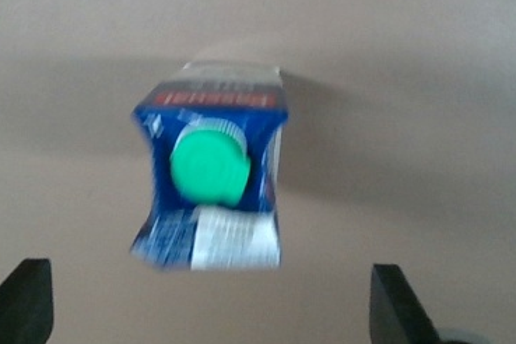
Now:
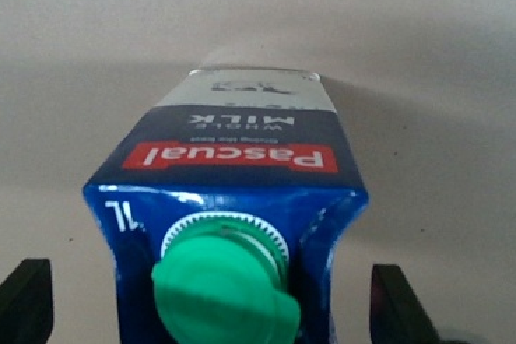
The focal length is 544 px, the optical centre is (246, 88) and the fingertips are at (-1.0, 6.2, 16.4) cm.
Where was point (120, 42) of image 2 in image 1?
[133, 43]
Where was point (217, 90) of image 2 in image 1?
[205, 73]
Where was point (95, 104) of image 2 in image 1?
[112, 89]
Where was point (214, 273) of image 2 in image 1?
[204, 152]
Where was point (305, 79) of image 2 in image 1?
[267, 70]
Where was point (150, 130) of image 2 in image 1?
[165, 87]
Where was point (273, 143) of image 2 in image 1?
[239, 93]
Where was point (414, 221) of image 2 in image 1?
[349, 180]
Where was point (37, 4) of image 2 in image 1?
[70, 14]
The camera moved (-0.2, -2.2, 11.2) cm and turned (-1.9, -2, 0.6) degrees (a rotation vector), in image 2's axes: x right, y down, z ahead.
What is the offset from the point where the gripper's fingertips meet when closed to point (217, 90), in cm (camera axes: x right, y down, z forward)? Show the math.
Match in image 1: (205, 73)
Lens distortion: small
Without the rotation = (205, 73) rotated by (1.9, 2, -0.6) degrees = (224, 55)
Parallax in y = 55 - 90 = -35 px
Pixels from centre = 55 - 88 = -33 px
Depth = (focal length * move down - pixels from centre * move ahead) / parallax = (544 * (-2.2) - (-33) * 11.2) / (-35) = (-1196.8 - (-369.6)) / (-35) = -827.2 / (-35) = 23.6 cm
Right of the camera = (x - centre x) * depth / focal length = (217 - 246) * 23.6 / 544 = -1.3 cm
Down from the camera = (y - centre y) * depth / focal length = (90 - 88) * 23.6 / 544 = 0.1 cm
From the fingertips = (right, down, depth) - fingertips = (-1.3, 0.1, 23.6) - (-1.0, 6.2, 16.4) = (-0.3, -6.1, 7.2) cm
Between the fingers? no
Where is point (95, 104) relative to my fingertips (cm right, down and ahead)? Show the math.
Match in image 1: (112, 89)
Lens distortion: small
Without the rotation = (112, 89) rotated by (1.9, 2, -0.6) degrees = (132, 72)
Parallax in x = 132 - 95 = 37 px
Pixels from centre = 132 - 246 = -114 px
Depth = (focal length * move right - pixels from centre * move ahead) / parallax = (544 * (-0.2) - (-114) * 11.2) / 37 = (-108.8 - (-1276.8)) / 37 = 1168 / 37 = 31.6 cm
Right of the camera = (x - centre x) * depth / focal length = (95 - 246) * 31.6 / 544 = -8.8 cm
Down from the camera = (y - centre y) * depth / focal length = (104 - 88) * 31.6 / 544 = 0.9 cm
From the fingertips = (right, down, depth) - fingertips = (-8.8, 0.9, 31.6) - (-1.0, 6.2, 16.4) = (-7.8, -5.3, 15.2) cm
Between the fingers? no
